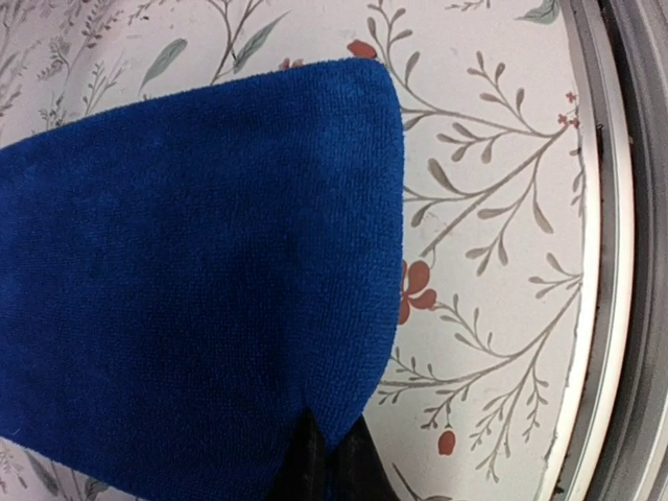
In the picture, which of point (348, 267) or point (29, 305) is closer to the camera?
point (348, 267)

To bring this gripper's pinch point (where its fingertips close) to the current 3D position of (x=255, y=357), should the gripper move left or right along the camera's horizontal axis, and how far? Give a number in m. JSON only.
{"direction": "left", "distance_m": 0.022}

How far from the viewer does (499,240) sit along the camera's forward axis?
0.096 m

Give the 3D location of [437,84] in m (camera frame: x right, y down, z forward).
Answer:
(0.034, -0.052, 0.103)

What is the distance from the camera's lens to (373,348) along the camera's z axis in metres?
0.089

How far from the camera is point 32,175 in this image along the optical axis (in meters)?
0.116

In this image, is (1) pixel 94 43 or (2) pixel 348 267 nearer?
(2) pixel 348 267

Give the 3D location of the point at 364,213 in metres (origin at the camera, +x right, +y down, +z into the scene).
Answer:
(0.009, -0.008, 0.093)

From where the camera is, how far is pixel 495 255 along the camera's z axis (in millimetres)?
96

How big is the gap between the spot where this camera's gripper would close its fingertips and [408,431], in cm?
2.3

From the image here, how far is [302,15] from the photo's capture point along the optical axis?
112 millimetres

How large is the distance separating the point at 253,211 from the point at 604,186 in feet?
0.408

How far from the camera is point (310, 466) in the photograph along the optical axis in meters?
0.067

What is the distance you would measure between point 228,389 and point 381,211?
0.069 meters

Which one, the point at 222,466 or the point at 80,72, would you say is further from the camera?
the point at 80,72

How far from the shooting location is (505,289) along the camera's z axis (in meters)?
0.094

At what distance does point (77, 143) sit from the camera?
0.113 meters

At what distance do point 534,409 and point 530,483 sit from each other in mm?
28

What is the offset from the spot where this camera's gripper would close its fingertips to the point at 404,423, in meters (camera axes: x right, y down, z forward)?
(0.021, 0.001, 0.001)

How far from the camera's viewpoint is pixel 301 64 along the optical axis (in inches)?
4.31

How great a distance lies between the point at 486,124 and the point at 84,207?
0.143 m

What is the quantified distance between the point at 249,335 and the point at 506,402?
0.079 m

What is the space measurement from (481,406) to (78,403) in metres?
0.145

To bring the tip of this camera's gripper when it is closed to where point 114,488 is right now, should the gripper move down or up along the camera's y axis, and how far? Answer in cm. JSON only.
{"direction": "down", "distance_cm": 5.0}

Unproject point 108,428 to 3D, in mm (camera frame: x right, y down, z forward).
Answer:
(-84, 69, 103)
